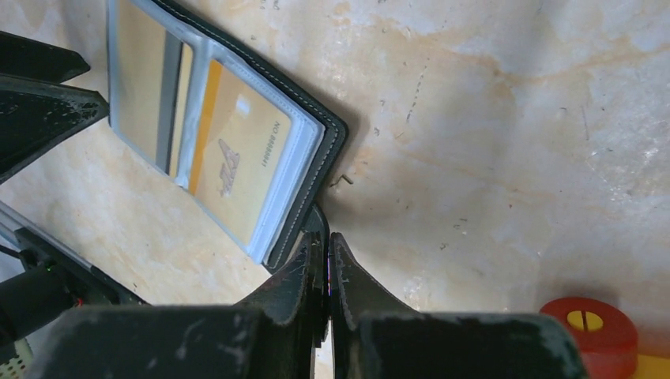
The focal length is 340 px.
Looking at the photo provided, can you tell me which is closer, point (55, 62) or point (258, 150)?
point (258, 150)

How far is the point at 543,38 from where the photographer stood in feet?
0.331

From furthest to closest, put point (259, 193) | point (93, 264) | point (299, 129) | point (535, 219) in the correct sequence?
point (93, 264) → point (259, 193) → point (299, 129) → point (535, 219)

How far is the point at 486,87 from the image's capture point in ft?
0.373

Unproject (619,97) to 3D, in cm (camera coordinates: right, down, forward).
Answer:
(8.2, -2.7, 9.7)

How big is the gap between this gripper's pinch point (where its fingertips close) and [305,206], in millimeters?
21

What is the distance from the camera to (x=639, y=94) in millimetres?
95

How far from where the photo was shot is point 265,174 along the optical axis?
16.4cm

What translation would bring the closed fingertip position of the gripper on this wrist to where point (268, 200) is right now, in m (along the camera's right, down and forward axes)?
(-0.029, -0.016, 0.020)

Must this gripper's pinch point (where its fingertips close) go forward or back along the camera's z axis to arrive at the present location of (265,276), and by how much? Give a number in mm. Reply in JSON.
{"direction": "forward", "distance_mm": 65}

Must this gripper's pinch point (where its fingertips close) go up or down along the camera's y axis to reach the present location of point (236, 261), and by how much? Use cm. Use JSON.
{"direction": "down", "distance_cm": 2.5}

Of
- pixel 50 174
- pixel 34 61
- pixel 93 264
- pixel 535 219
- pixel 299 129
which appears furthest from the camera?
pixel 93 264

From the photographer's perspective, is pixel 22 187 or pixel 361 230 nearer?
pixel 361 230

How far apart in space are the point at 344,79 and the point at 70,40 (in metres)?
0.206

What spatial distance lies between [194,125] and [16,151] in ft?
0.281

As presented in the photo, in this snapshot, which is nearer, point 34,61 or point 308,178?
point 308,178

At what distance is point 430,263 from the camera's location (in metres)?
0.150

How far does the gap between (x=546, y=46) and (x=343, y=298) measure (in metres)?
0.094

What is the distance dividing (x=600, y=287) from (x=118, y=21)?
250 mm

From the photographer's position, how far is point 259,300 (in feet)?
0.254

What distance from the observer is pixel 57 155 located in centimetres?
30.1

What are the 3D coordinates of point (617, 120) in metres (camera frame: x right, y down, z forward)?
(0.083, -0.021, 0.099)

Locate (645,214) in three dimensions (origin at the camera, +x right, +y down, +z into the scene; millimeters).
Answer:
(96, 7, 105)

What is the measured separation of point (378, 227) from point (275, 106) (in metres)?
0.070

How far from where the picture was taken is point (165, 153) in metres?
0.201

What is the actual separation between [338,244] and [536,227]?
7.2cm

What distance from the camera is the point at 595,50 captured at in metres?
0.096
